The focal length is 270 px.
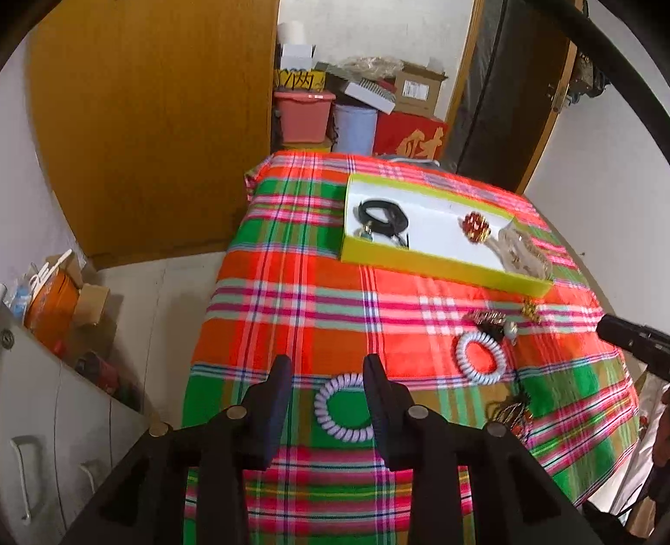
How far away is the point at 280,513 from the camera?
112mm

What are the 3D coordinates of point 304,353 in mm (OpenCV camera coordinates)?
(-24, 62, 197)

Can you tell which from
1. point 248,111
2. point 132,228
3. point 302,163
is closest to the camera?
point 302,163

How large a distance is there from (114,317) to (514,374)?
1.07 m

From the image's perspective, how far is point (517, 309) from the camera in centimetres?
26.0

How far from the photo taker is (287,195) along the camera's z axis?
0.35m

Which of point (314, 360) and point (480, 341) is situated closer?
point (314, 360)

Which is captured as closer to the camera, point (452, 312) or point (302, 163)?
point (452, 312)

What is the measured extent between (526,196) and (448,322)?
217.1 cm

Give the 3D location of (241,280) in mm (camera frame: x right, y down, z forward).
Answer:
(-87, 7, 237)

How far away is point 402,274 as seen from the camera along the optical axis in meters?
0.27

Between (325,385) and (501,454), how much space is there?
0.464 feet

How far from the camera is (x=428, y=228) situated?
33.3cm

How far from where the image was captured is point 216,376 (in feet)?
0.56

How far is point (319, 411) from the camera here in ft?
0.53

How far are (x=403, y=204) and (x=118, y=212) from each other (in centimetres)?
88.8

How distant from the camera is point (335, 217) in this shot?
0.32 metres
